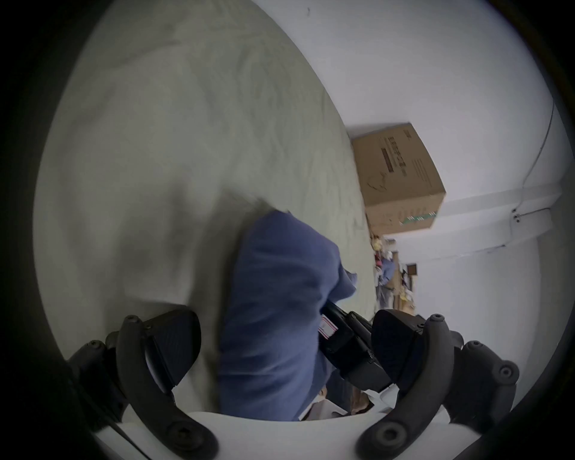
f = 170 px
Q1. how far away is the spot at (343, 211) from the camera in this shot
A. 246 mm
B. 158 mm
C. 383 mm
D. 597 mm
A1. C. 383 mm

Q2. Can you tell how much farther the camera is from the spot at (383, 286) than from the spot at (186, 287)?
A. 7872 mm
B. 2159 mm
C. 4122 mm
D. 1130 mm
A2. D. 1130 mm

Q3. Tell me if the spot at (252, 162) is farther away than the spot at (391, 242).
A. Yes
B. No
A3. B. No

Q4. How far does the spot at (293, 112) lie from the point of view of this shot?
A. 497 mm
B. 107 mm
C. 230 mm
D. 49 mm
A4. C. 230 mm

